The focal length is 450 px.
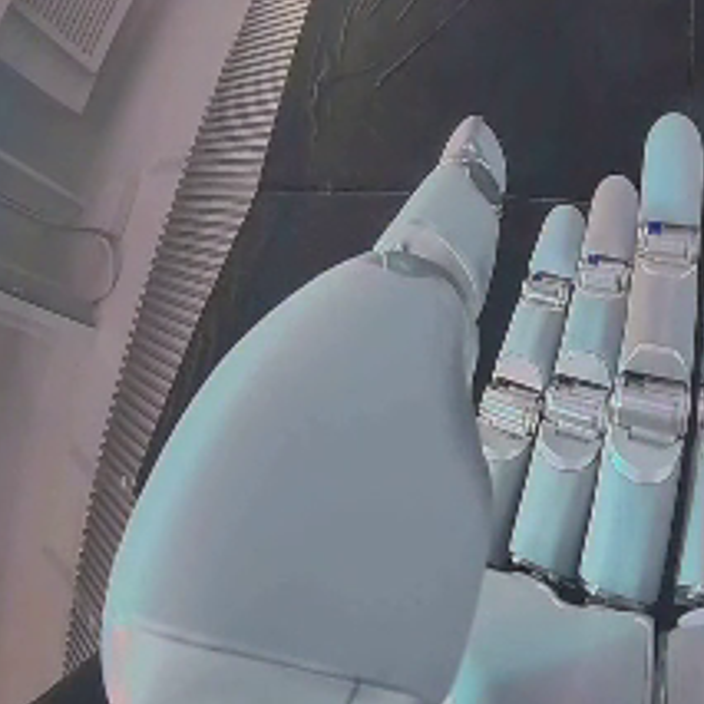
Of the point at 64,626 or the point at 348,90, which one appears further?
the point at 64,626

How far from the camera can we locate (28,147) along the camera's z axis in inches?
59.11

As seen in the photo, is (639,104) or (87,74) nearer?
(639,104)

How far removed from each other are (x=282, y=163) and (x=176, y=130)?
84.9cm

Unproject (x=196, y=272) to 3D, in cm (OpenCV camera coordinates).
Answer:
(-48.0, -18.9, 133.0)

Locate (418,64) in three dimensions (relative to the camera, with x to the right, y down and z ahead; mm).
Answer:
(144, -537, 943)

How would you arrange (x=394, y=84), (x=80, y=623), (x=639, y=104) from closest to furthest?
1. (x=639, y=104)
2. (x=394, y=84)
3. (x=80, y=623)

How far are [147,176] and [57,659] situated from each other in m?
1.576

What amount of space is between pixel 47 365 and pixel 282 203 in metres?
1.216

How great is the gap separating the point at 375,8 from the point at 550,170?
694 mm

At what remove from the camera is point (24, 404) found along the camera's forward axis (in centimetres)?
156.9

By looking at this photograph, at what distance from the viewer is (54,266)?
5.316 feet

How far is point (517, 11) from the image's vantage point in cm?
81.2

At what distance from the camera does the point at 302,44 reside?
1244 mm

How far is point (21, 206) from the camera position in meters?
1.526

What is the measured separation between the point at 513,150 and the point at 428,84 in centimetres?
27.5

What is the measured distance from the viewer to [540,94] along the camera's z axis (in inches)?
29.19

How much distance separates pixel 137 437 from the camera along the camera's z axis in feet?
4.416

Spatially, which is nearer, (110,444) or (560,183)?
(560,183)

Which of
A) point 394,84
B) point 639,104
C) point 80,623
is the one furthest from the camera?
point 80,623

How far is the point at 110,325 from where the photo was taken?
1.604 m

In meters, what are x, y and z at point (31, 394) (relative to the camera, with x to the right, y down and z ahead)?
(-1.300, 0.156, 1.577)

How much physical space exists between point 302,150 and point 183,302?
541mm
